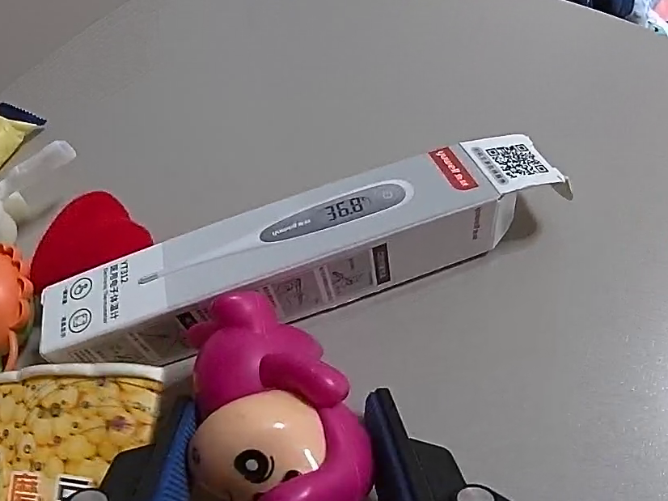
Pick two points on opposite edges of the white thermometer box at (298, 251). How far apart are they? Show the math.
Actual size: about 3.4 cm
Opposite edges: (281, 200), (319, 311)
Size in the image = sqrt((319 - 281)^2 + (311 - 200)^2) = 117 px
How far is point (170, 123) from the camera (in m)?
0.233
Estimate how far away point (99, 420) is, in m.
0.126
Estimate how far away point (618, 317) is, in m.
0.124
